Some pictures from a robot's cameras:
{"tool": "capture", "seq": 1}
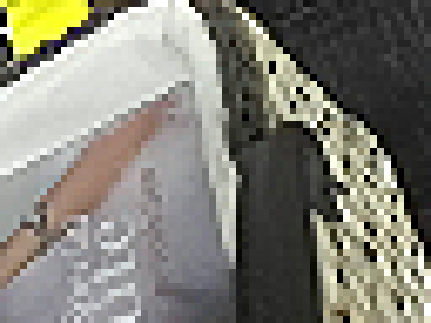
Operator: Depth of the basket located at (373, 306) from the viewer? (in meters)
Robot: 0.163
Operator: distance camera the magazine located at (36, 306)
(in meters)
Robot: 0.255
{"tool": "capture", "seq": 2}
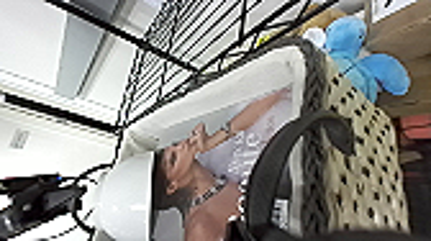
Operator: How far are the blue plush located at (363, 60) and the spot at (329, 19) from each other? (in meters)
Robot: 0.132
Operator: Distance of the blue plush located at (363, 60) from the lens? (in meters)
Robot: 0.417
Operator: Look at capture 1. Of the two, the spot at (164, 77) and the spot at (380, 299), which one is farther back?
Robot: spot at (164, 77)
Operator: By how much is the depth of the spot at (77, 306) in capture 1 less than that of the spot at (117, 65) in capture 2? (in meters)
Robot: 0.803
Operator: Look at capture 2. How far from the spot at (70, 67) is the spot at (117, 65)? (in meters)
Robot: 0.225
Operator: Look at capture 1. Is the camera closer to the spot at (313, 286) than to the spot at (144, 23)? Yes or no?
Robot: yes
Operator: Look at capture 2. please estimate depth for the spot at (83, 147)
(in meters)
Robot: 2.443
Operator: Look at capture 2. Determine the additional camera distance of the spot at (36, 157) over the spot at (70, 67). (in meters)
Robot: 1.220
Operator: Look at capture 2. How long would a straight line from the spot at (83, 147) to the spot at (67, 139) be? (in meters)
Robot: 0.170
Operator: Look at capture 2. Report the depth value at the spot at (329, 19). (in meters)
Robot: 0.487
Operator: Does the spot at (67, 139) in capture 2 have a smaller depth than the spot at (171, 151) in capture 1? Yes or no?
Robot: no
